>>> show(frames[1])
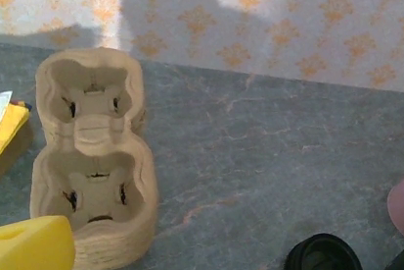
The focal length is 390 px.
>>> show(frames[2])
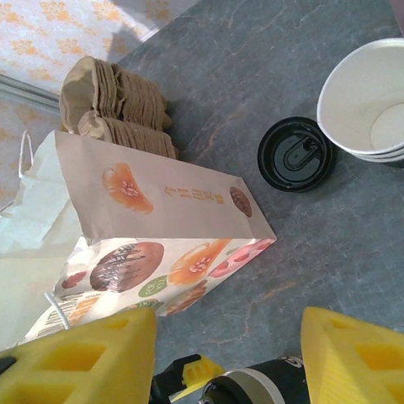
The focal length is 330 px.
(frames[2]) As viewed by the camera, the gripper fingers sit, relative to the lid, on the left.
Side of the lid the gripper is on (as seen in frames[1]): left
